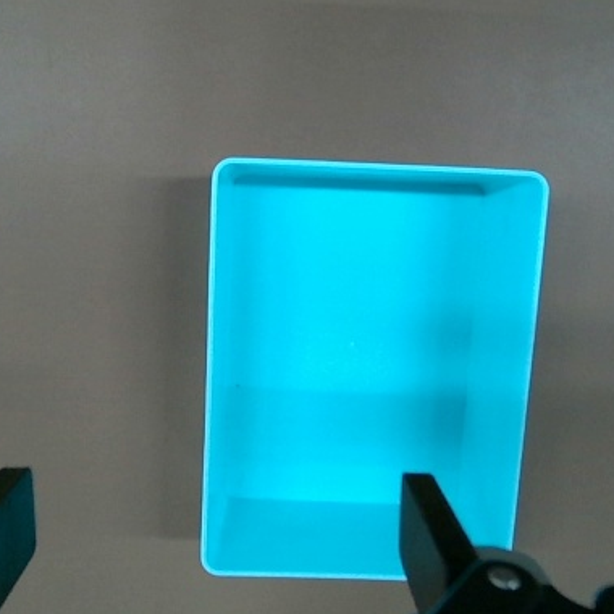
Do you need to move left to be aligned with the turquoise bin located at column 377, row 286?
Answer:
No
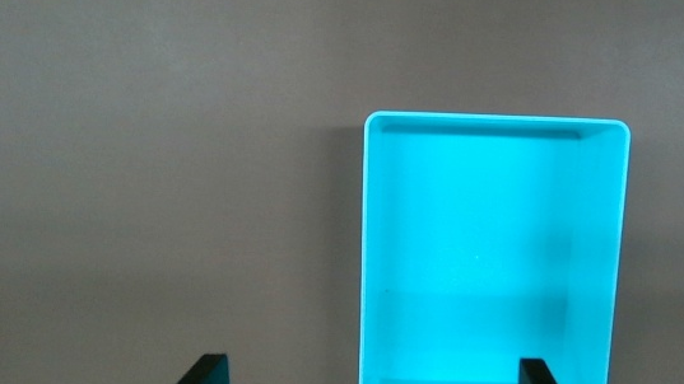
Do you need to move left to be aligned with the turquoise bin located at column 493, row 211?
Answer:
No
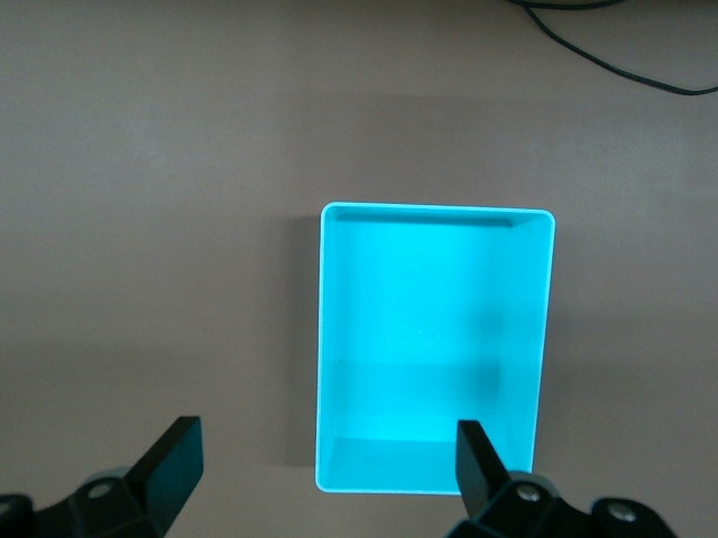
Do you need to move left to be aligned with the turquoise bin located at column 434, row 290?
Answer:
No
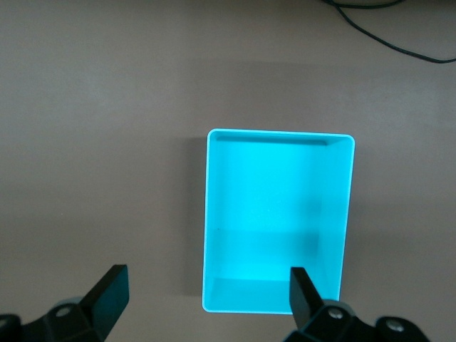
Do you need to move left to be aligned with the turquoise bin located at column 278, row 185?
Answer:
No
